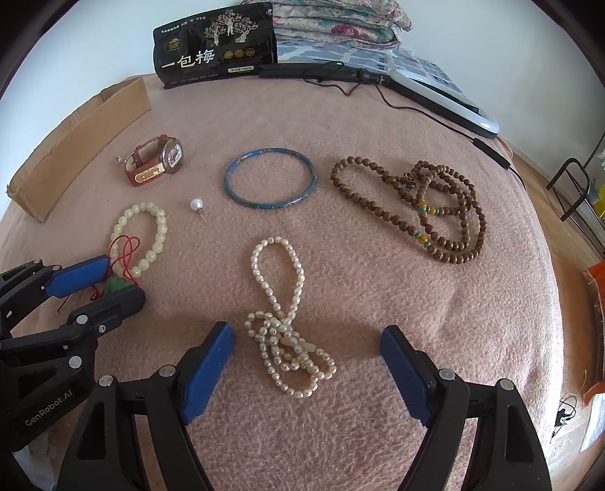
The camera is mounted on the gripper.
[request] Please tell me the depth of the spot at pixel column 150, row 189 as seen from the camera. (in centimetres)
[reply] Roughly 15.9 centimetres from the viewpoint.
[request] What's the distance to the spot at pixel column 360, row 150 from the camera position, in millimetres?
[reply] 192 millimetres, roughly.
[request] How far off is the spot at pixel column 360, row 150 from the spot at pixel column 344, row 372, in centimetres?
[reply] Just about 18.3 centimetres.
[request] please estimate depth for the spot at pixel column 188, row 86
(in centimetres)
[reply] The depth is 29.5 centimetres.
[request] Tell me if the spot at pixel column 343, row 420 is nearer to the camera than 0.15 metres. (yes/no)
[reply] yes
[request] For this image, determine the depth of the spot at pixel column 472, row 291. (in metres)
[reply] I'd say 0.131 metres.
